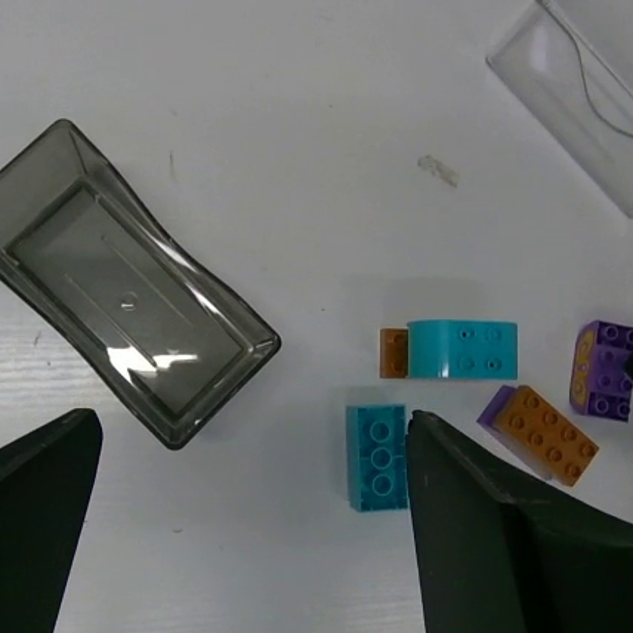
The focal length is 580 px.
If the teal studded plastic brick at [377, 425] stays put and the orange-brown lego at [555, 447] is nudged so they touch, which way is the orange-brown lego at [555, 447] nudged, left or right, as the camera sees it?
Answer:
left
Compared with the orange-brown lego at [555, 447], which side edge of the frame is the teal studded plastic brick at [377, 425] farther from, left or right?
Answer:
right
